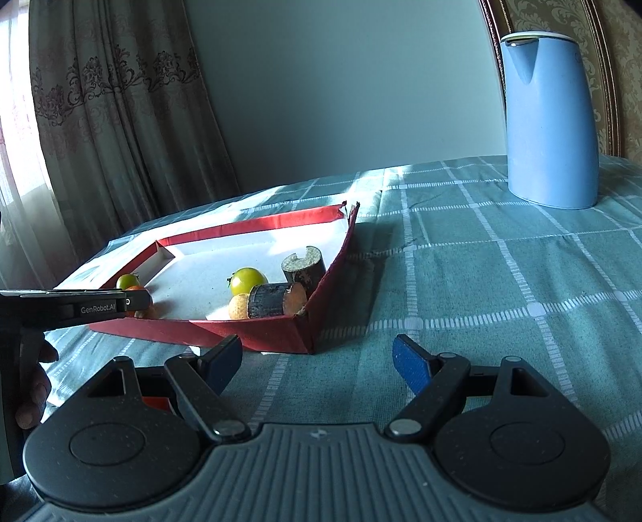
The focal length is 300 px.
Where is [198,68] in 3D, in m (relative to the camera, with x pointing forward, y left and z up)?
(1.147, 0.581, 0.970)

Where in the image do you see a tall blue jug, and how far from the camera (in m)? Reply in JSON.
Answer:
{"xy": [550, 121], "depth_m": 0.246}

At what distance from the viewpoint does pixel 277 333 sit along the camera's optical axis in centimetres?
19.3

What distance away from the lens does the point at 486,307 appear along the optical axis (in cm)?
18.8

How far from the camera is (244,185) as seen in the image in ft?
4.657

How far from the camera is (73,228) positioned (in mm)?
786

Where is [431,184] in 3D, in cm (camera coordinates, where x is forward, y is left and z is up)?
(44.3, -18.2, 13.3)

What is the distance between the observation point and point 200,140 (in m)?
1.243

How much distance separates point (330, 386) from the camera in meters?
0.170

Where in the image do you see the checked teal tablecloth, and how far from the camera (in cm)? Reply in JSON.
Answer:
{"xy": [502, 281], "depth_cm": 20.5}

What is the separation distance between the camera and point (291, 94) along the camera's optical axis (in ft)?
3.524

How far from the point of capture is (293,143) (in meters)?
1.188

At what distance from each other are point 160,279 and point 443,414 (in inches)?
15.71

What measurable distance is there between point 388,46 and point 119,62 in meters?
1.030

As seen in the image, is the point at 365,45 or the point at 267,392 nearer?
the point at 267,392

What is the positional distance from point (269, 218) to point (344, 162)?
0.865 meters

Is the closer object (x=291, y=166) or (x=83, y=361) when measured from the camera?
(x=83, y=361)

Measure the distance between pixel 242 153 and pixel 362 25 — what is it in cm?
79.8

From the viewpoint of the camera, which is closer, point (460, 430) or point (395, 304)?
point (460, 430)
